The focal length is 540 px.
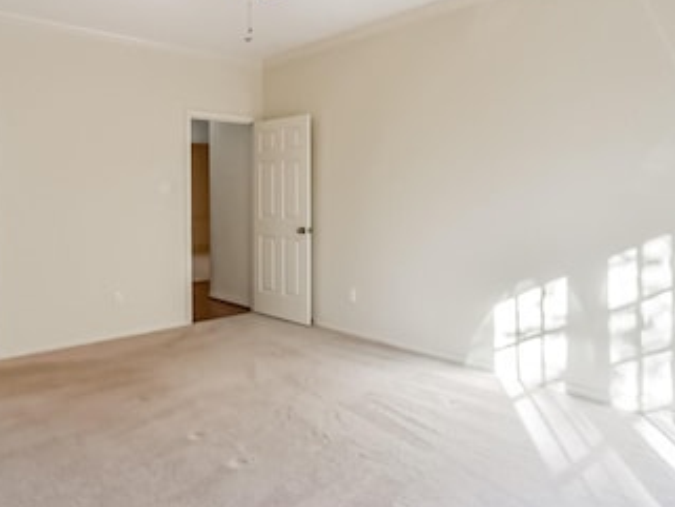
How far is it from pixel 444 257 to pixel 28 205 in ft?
10.7

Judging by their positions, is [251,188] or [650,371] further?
[251,188]

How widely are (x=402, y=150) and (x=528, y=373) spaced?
6.04 feet

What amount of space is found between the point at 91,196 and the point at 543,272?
11.5 ft

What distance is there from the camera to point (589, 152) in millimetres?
3541

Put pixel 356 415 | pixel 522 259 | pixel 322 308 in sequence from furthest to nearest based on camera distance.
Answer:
pixel 322 308, pixel 522 259, pixel 356 415

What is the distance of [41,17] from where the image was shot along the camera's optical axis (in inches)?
148

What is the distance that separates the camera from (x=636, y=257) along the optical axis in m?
3.44

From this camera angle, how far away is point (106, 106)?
14.2ft

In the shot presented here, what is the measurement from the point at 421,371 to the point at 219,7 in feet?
9.95

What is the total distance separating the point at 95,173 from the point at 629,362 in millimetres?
4023

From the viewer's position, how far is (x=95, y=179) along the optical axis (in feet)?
14.2

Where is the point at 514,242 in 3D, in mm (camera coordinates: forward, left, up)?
(3934, -1159, 105)

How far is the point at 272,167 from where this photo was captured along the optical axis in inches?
212

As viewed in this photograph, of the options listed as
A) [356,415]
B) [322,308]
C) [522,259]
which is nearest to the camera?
[356,415]

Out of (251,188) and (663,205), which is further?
(251,188)

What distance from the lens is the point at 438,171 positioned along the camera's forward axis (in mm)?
4252

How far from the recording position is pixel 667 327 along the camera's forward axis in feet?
11.1

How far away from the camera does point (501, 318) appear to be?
4052mm

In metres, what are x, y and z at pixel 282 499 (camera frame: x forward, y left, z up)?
(2.39, 0.25, -1.01)

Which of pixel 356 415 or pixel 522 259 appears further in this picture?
pixel 522 259

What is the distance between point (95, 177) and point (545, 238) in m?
3.48

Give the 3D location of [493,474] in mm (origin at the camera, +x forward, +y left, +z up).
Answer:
(2741, -668, -975)
